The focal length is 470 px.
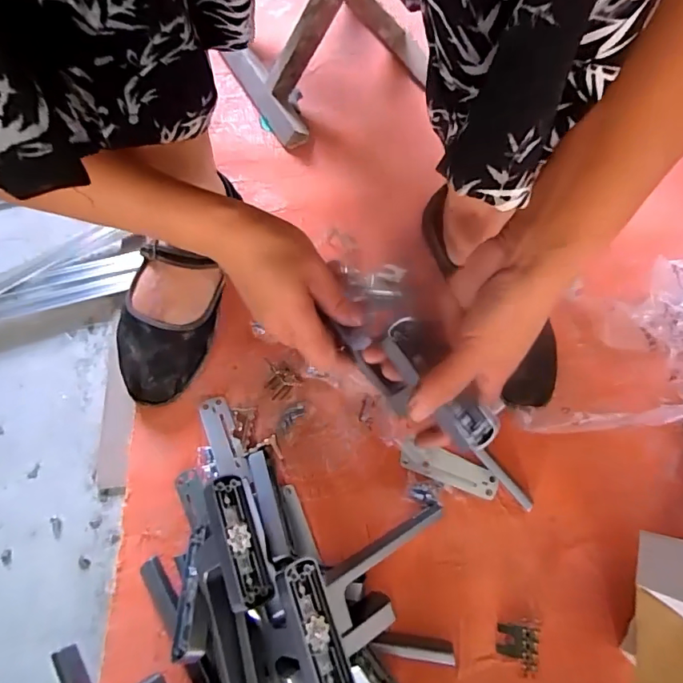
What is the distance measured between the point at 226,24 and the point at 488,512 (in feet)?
1.432

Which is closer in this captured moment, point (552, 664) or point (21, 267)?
point (552, 664)

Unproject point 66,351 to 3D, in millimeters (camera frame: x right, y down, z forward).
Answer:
(-297, 10, 532)

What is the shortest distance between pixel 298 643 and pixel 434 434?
0.174 meters

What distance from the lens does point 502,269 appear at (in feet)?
0.908

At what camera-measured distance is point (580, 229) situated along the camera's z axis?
0.255 m

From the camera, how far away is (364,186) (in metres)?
0.582

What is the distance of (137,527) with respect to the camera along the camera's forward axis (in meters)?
0.452

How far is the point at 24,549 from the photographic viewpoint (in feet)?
1.515

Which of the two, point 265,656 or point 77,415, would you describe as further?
point 77,415

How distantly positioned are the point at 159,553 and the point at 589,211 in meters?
0.449

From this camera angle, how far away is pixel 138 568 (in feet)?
1.448

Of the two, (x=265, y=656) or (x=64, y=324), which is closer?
(x=265, y=656)

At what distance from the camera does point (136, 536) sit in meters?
0.450

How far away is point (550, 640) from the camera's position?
1.304 ft

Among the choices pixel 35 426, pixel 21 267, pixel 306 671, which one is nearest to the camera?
pixel 306 671

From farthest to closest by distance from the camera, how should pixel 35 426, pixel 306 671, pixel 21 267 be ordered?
pixel 21 267
pixel 35 426
pixel 306 671

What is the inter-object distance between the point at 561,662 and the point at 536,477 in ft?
0.500

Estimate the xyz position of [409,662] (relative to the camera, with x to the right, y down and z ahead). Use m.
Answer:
(0.059, 0.273, 0.397)

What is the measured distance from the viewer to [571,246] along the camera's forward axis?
0.840 ft

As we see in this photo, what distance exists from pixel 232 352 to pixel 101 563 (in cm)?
22.7

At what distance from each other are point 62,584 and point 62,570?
11mm

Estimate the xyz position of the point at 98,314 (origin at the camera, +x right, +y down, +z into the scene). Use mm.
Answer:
(-272, -31, 548)
